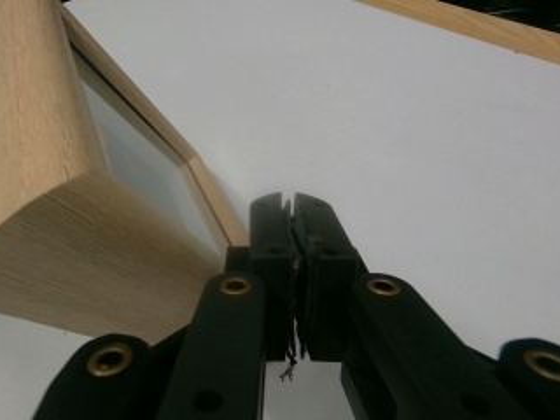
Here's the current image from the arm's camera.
In this photo, of the spot at (188, 23) and the spot at (210, 151), the one closer to the camera is the spot at (210, 151).
The distance from the camera to the spot at (475, 399) is 1.9 inches.
The camera sees the spot at (223, 193) at a depth of 8.5 inches.
In camera coordinates, the spot at (385, 111) has a depth of 10.4 inches.
Measured in 3D, the distance from the spot at (494, 307) to the spot at (188, 23) is 13.5 inches.
Between the spot at (205, 329) and the spot at (494, 307), the one closer to the camera is the spot at (205, 329).
